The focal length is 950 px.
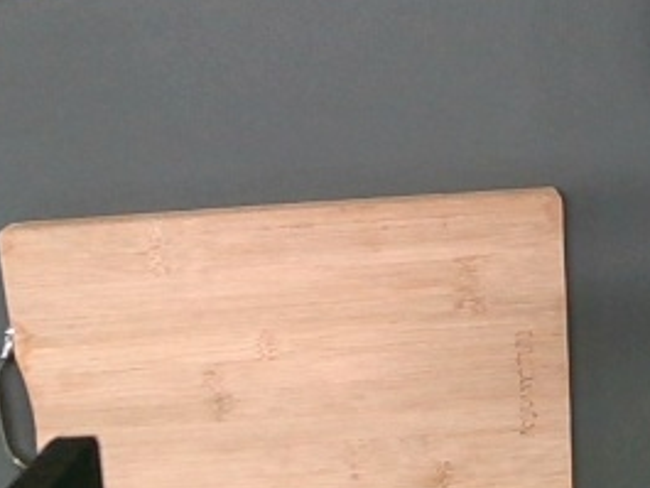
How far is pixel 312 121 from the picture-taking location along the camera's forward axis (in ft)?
1.86

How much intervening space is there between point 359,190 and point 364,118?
0.142ft

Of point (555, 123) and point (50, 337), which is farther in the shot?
point (50, 337)

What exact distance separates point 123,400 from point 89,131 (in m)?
0.17

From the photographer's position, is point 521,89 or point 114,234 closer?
point 521,89

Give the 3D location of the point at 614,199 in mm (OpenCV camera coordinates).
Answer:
(176, -26, 563)

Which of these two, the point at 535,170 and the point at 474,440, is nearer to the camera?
the point at 535,170

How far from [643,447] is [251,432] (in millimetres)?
250

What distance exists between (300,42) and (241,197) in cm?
10.0

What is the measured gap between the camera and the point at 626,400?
0.60 meters

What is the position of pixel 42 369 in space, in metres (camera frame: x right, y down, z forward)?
(-0.169, 0.074, 0.616)

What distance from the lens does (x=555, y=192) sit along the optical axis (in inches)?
21.75

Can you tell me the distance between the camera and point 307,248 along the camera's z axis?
577 mm

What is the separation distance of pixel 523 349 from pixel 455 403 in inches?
2.17

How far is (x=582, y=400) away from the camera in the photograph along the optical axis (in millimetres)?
603

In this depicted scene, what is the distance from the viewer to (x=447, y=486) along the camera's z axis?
2.031 ft

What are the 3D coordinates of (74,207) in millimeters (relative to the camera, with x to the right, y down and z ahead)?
(-148, -24, 593)

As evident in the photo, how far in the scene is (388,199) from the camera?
1.860ft

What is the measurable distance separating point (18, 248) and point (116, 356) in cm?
8.7

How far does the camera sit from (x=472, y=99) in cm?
55.3

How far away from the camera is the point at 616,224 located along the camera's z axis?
1.863 feet
